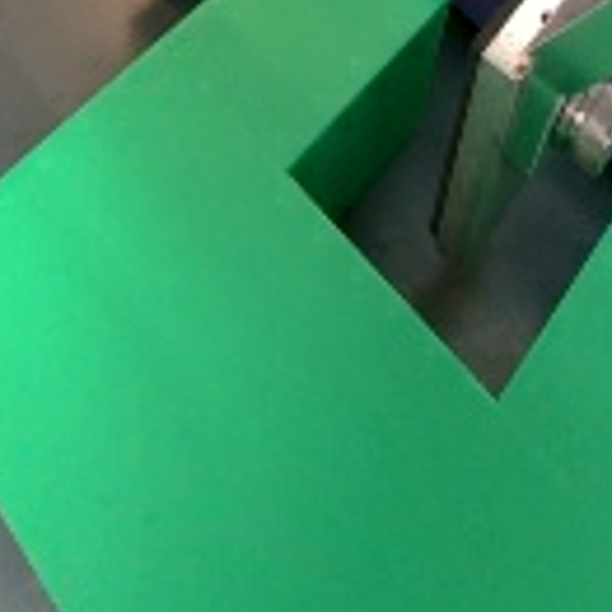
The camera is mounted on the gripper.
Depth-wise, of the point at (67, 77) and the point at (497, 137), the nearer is the point at (497, 137).
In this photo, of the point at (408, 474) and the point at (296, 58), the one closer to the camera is the point at (408, 474).
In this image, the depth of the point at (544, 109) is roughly eleven centimetres.
